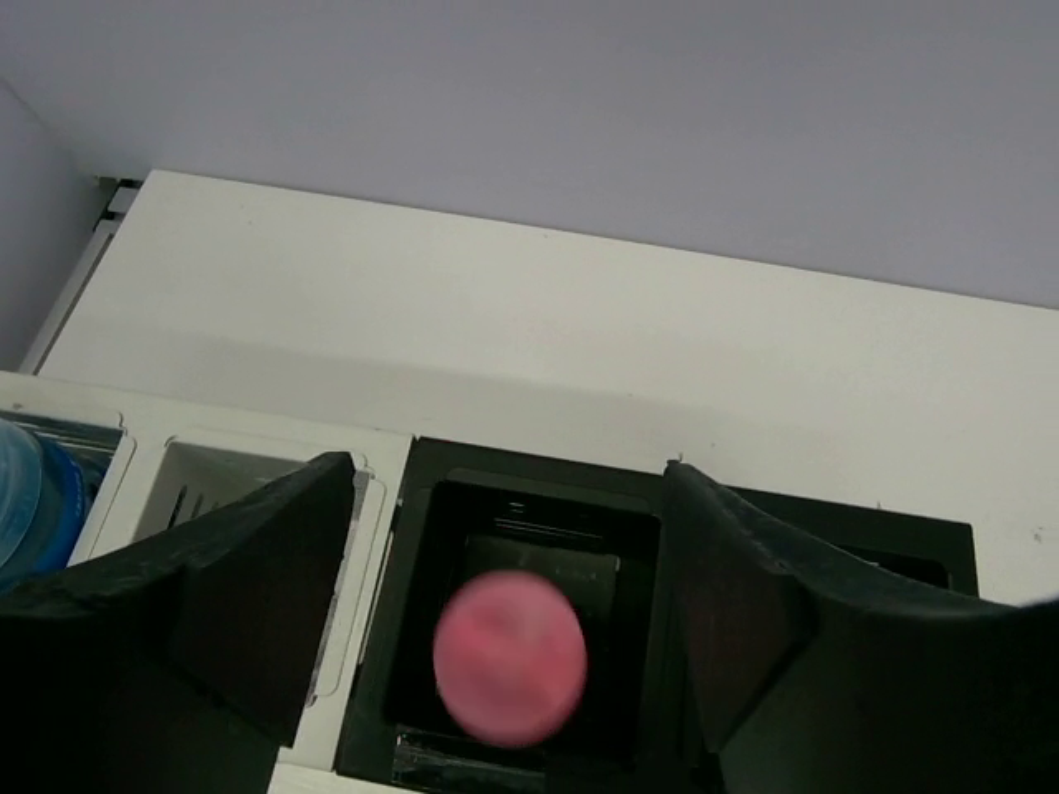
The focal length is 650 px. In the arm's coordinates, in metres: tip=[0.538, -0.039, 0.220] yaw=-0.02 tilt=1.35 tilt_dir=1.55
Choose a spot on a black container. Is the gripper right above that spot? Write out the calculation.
Black container: at (402, 637)
Where the gripper would land: (514, 613)
Gap right in the image ≈ -0.033 m
Gap up in the image ≈ -0.027 m
Image right, in the arm's axes = (cos(yaw), sin(yaw)) = (cos(-0.02), sin(-0.02)) = (1.000, -0.020)
Image up, in the arm's axes = (-sin(yaw), cos(yaw)) = (0.020, 1.000)
Move = gap right × image right + gap up × image up = -0.033 × (1.000, -0.020) + (-0.027) × (0.020, 1.000) = (-0.034, -0.026) m
Target = tip + move = (0.538, -0.039) + (-0.034, -0.026) = (0.504, -0.065) m
Length of the move = √((-0.034)² + (-0.026)²) = 0.043 m
Lined up (within 0.02 m)? 0.043 ≥ 0.02, so no
